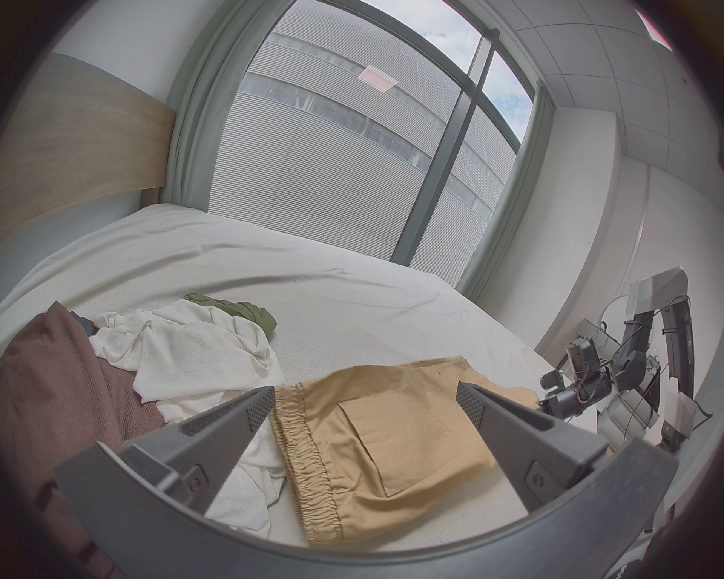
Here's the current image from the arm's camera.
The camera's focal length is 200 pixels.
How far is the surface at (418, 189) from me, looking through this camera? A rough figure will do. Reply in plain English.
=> 1.3 metres or so.
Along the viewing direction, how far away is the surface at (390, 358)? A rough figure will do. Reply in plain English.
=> Close to 0.4 metres.
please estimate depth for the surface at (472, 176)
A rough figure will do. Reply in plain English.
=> Close to 1.3 metres.
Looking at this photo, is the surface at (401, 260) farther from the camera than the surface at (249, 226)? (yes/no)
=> Yes.
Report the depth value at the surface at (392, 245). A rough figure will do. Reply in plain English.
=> It's 1.5 metres away.
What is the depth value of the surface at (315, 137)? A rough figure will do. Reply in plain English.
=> Somewhere near 0.9 metres.
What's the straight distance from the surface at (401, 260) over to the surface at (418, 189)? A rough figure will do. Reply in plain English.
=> 0.6 metres
